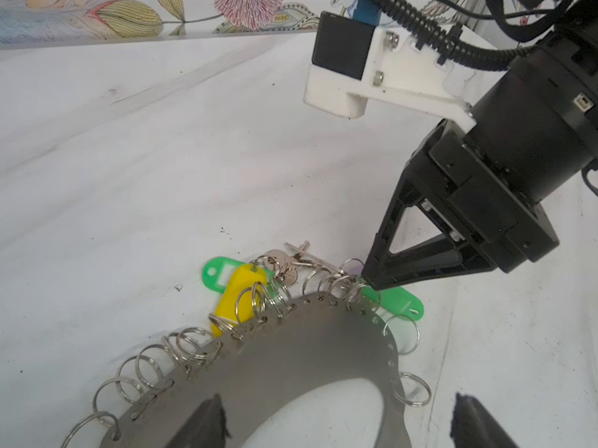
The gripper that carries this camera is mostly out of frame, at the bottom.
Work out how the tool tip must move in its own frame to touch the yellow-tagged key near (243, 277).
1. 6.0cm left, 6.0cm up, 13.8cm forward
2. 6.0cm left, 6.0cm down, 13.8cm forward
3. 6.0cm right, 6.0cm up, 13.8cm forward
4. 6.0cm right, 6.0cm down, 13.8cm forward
2
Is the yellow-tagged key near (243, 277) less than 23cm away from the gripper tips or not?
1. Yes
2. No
1
